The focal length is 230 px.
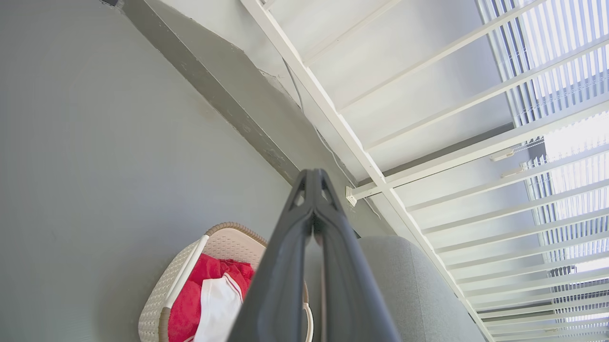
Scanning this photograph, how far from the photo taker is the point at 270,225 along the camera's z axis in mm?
674

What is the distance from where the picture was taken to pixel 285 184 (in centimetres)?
80.9
